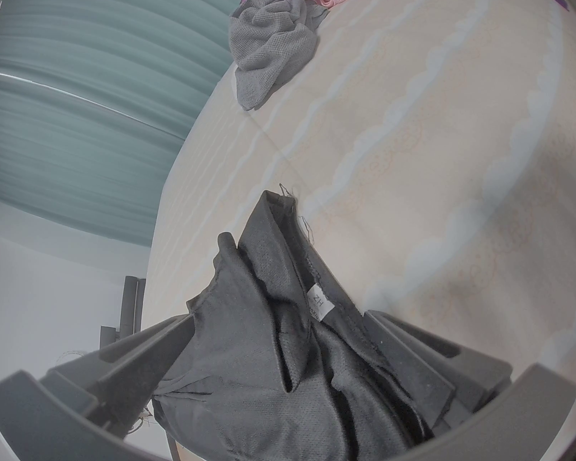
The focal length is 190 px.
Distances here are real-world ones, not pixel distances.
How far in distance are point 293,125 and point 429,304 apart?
0.19 metres

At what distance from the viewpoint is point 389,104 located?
0.348 feet

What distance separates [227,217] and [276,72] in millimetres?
206

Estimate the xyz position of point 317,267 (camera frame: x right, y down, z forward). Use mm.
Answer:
(20, 25, 121)

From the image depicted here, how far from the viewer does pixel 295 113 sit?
0.598 feet

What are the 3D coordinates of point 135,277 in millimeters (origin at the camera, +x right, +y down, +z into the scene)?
(-1823, 580, 1783)

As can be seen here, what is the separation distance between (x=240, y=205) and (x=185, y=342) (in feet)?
0.54

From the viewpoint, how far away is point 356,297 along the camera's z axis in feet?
0.33

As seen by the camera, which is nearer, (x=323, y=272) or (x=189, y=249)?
(x=323, y=272)

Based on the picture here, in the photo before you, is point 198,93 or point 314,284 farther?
point 198,93

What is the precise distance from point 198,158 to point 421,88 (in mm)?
549

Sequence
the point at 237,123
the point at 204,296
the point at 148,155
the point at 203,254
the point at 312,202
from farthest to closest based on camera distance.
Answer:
1. the point at 148,155
2. the point at 237,123
3. the point at 203,254
4. the point at 204,296
5. the point at 312,202

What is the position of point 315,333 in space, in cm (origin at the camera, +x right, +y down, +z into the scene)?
(1.7, 6.1, 10.1)

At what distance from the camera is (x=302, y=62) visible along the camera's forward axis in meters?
0.19

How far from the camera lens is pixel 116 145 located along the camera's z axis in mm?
1087

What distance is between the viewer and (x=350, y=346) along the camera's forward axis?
9.0 centimetres

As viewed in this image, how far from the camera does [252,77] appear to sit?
221 mm

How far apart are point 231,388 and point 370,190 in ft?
0.65

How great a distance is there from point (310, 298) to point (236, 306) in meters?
0.07

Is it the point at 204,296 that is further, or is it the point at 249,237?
the point at 204,296

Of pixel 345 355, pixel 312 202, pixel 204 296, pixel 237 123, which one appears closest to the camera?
pixel 345 355

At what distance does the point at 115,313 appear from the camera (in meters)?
1.49

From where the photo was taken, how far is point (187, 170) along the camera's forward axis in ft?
1.87
